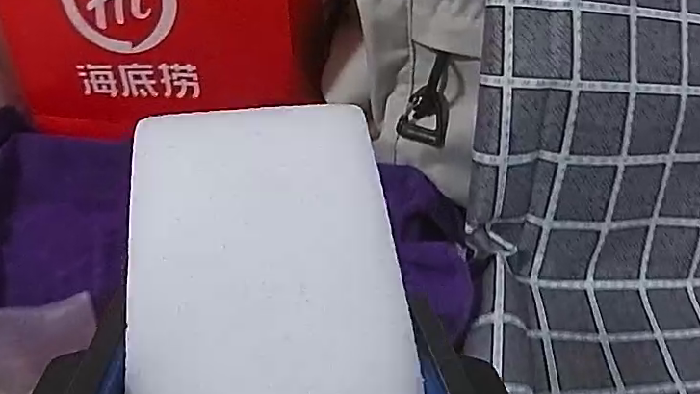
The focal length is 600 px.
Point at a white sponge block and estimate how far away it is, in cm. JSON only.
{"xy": [272, 370], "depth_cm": 8.9}
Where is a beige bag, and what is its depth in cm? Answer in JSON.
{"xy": [406, 13], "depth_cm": 36.3}
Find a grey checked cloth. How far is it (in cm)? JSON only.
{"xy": [653, 87], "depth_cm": 28.7}
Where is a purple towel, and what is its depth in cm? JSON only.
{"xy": [38, 226], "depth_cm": 42.8}
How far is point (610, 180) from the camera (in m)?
0.306
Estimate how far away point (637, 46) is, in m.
0.284
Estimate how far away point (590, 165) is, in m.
0.304
